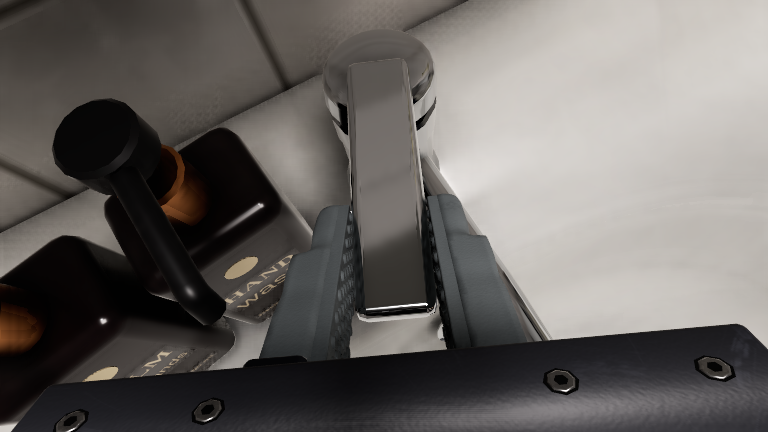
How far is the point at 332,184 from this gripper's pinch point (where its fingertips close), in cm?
13.6

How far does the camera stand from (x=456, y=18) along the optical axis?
32.2cm

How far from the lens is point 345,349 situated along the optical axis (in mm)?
121

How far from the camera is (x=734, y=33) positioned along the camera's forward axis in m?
0.30

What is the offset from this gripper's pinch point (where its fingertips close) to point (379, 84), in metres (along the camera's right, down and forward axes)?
(-0.004, -0.051, 0.013)

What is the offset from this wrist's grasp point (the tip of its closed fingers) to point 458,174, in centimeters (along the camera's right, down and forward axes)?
(4.2, -2.8, 12.6)

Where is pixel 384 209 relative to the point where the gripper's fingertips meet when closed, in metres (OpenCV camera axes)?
(-0.002, -0.005, -0.011)

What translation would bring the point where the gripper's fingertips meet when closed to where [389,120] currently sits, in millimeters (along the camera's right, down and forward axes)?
(-1, -36, 5)

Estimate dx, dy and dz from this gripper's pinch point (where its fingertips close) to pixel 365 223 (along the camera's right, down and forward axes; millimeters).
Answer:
(-8, -1, -13)

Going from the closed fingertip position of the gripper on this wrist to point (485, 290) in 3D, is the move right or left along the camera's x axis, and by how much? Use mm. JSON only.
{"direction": "right", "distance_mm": 20}

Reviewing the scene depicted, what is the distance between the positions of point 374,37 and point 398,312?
0.382 feet

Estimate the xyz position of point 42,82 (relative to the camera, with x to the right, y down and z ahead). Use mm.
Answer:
(-158, -62, 226)

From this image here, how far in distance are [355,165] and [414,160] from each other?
20 millimetres

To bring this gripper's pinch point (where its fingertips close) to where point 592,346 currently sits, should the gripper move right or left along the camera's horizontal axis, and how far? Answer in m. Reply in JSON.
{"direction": "right", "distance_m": 0.029}

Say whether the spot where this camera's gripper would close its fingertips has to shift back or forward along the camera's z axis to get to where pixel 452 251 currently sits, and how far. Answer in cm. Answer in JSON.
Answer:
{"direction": "back", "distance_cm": 3.9}

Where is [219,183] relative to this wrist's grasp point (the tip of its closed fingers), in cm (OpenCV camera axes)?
(-6.2, -1.5, 1.1)

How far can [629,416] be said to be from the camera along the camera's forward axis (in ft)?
0.20

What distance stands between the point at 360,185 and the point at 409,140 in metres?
0.02

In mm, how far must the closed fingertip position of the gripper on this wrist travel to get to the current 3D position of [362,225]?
16

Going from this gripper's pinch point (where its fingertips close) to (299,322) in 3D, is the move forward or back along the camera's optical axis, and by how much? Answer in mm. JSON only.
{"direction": "back", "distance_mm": 58}
